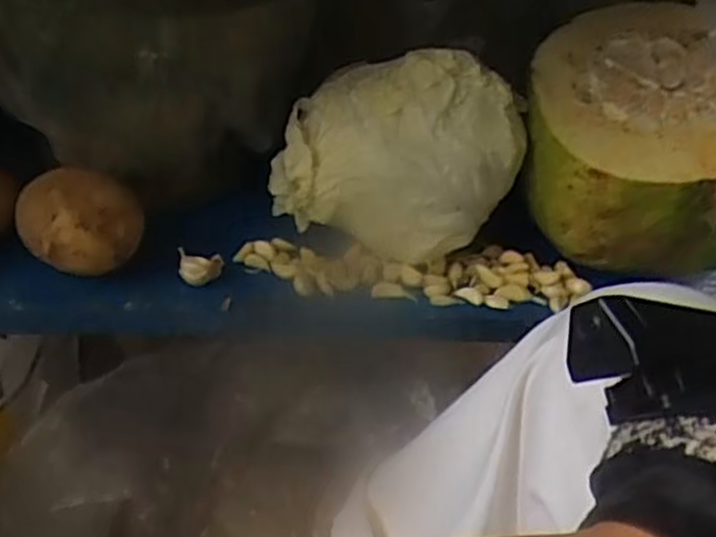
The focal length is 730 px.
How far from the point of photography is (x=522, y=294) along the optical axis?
0.530m

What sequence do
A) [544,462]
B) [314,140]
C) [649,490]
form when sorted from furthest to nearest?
[314,140] > [544,462] > [649,490]

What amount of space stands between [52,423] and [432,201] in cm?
34.4

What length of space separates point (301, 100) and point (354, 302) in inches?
5.78

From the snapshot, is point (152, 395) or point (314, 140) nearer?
point (314, 140)

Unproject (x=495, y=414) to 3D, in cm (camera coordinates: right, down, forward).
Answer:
(7.9, 8.5, 42.4)

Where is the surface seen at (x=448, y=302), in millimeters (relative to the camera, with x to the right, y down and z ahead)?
(64, 24, 515)

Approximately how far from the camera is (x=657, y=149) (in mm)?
481

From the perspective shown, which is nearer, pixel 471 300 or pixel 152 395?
pixel 471 300

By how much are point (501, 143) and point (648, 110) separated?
10.3 centimetres

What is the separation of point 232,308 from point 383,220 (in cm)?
12.2

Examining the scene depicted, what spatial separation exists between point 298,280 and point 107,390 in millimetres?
213

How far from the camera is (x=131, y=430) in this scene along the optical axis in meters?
0.602

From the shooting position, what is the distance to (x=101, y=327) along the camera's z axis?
46.8 cm

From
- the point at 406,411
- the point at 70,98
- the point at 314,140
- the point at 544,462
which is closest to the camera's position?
the point at 544,462

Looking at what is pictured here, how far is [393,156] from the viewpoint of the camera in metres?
0.485

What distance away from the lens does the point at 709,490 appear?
230 mm

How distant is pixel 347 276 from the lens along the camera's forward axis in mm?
521

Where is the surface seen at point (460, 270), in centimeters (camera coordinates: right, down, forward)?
(7.6, 0.2, 54.1)

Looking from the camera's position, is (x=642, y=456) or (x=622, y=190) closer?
(x=642, y=456)

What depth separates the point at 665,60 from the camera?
0.541m

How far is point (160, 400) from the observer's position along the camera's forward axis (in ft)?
2.009

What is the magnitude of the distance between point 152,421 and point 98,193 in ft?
0.753
